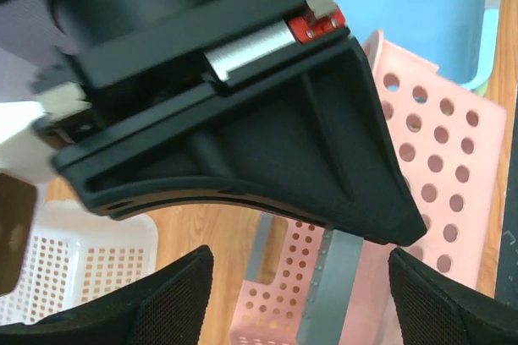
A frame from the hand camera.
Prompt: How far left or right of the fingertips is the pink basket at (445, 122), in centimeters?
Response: Should be 6.5 centimeters to the right.

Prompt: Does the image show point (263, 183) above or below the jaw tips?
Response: In the image, point (263, 183) is above the jaw tips.

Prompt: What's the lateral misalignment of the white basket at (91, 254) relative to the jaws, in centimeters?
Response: Something like 27.1 centimeters to the left.

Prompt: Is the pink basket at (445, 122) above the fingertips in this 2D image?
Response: Yes.

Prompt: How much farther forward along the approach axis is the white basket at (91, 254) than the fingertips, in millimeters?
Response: Roughly 166 millimeters ahead of the tips.

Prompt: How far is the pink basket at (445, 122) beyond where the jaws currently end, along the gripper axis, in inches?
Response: 2.2 inches more.

